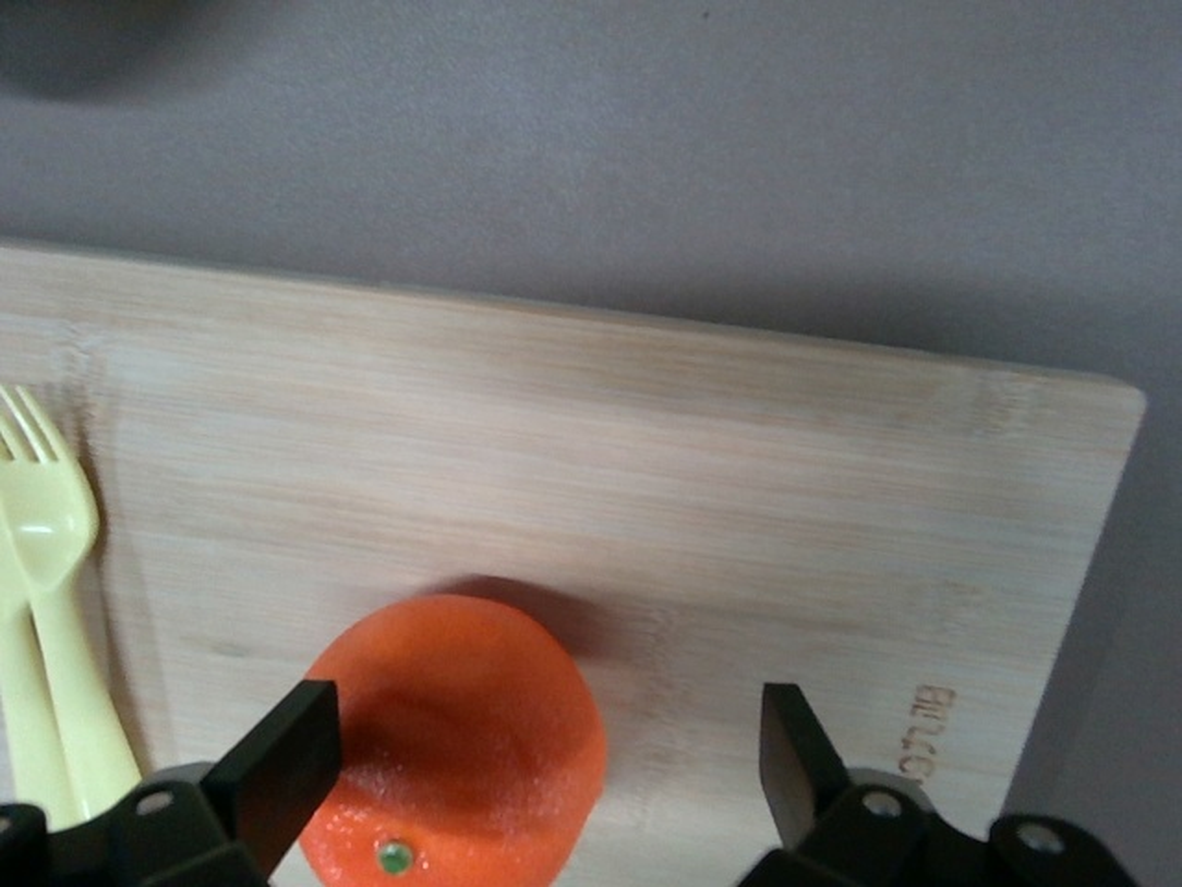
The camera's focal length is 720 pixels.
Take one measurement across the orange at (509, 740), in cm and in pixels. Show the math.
Real size ≈ 5.9 cm
Opposite edges: (340, 740), (604, 740)
Apparent size = 604 − 340 = 264 px
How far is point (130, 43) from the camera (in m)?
0.17
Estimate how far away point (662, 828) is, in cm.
21.0
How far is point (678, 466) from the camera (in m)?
0.18
